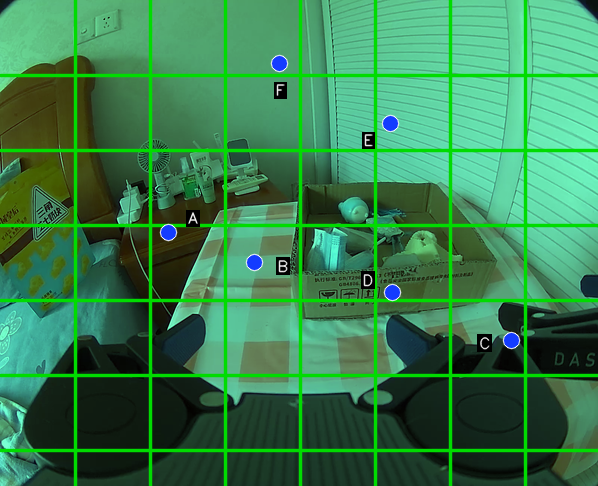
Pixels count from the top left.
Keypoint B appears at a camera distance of 0.447 m.
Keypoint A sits 0.663 m from the camera.
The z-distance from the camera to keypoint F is 0.855 m.
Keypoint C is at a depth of 0.074 m.
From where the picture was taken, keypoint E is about 0.736 m away.
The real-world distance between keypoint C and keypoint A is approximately 0.718 m.
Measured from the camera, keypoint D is 0.306 m away.
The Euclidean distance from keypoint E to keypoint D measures 0.630 m.
